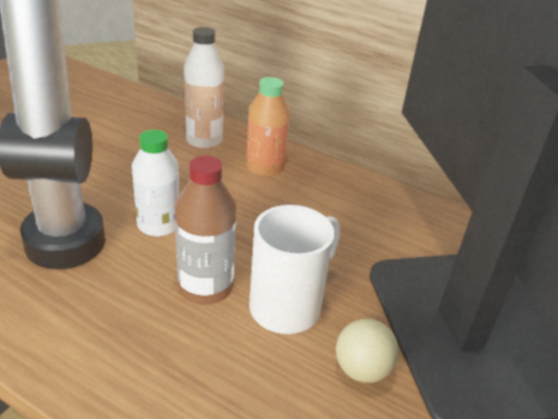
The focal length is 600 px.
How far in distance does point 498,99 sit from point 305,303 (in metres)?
0.258

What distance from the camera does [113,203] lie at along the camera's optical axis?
0.737 m

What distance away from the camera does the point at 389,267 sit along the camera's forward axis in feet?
2.189

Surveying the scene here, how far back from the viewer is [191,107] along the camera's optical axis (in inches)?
32.33

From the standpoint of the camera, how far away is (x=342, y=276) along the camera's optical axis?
664 mm

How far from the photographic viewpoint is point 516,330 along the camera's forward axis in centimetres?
60.5

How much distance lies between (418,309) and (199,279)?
0.228m

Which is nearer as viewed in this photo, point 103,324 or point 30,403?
point 30,403

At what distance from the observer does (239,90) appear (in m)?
1.251

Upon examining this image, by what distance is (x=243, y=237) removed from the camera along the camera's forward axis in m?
0.705

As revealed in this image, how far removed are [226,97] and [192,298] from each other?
74.7 cm

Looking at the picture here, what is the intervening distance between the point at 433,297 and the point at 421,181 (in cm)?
52.5

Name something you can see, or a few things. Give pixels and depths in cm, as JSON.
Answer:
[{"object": "bottle", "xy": [205, 234], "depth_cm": 55.7}, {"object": "ball", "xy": [367, 351], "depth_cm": 51.9}]

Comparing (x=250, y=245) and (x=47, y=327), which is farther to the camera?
(x=250, y=245)

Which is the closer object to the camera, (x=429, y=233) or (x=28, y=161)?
(x=28, y=161)

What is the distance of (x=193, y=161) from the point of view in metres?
0.547

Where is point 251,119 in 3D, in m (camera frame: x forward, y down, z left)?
(0.773, -0.117, 0.036)

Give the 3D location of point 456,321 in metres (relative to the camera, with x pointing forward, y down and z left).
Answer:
(0.583, 0.109, -0.174)
